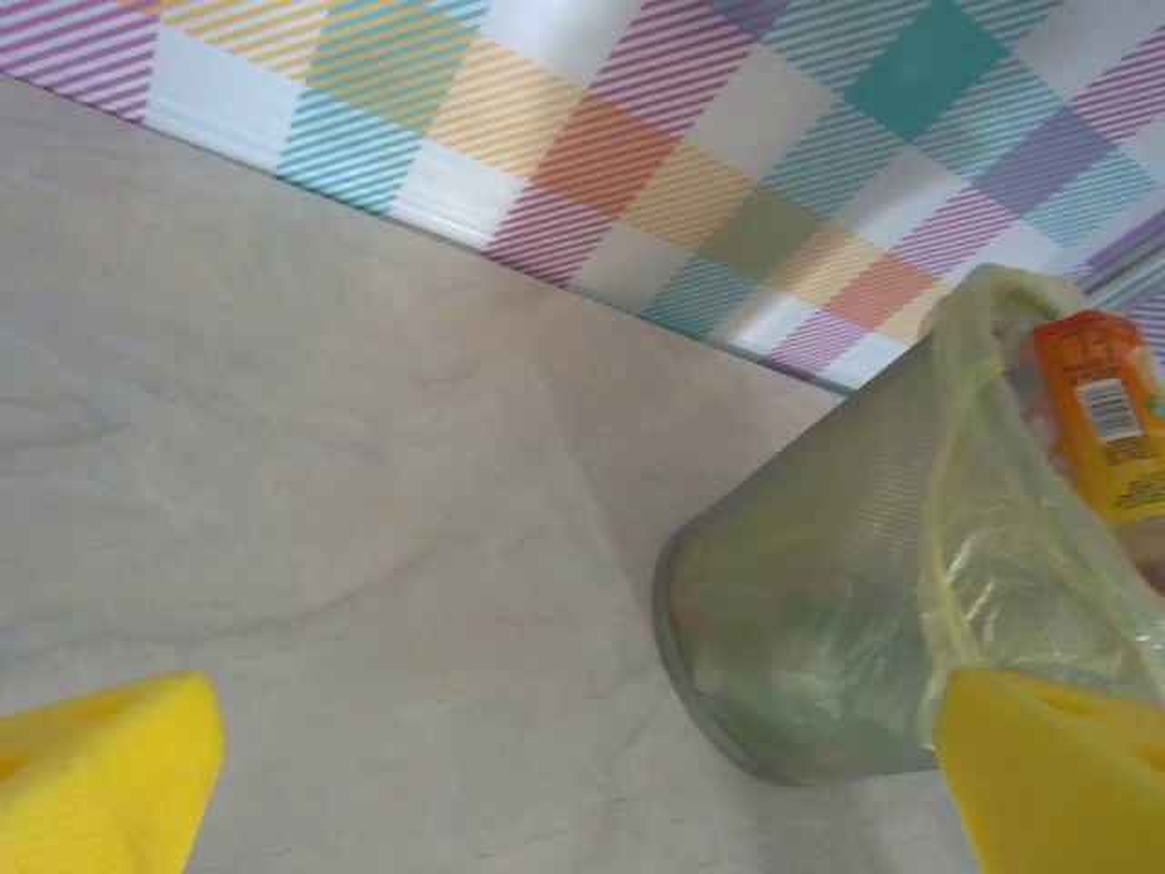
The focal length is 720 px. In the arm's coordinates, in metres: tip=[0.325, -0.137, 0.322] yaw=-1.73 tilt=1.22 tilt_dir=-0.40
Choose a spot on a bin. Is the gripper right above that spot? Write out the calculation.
Bin: pixel (818, 601)
Spot straight below the gripper: below the picture
Error right in the picture: about 0.263 m
Error up in the picture: about 0.153 m
Picture right, in the arm's axes = (cos(yaw), sin(yaw)) = (cos(-1.73), sin(-1.73)) = (-0.159, -0.987)
Picture up, in the arm's axes = (-sin(yaw), cos(yaw)) = (0.987, -0.159)
Move = error right * picture right + error up * picture up = 0.263 * (-0.159, -0.987) + 0.153 * (0.987, -0.159) = (0.109, -0.284) m
Goal = tip + move = (0.325, -0.137) + (0.109, -0.284) = (0.434, -0.421) m
Distance to move = sqrt(0.109^2 + (-0.284)^2) = 0.304 m
Lined up (within 0.02 m)? 0.304 >= 0.02, so no
